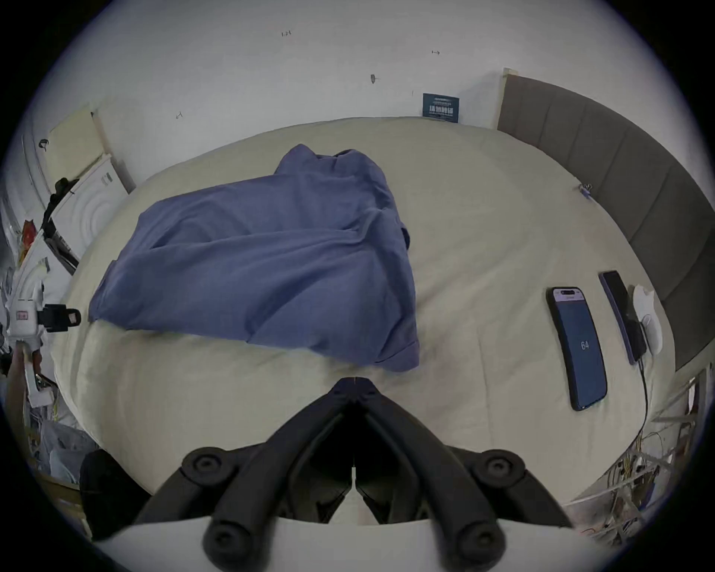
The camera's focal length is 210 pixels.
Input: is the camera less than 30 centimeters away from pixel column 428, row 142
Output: No
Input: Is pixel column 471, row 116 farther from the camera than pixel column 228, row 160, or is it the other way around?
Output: Pixel column 471, row 116
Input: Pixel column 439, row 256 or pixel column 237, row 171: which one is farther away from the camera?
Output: Pixel column 237, row 171
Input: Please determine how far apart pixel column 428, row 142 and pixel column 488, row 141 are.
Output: 24.3 centimeters
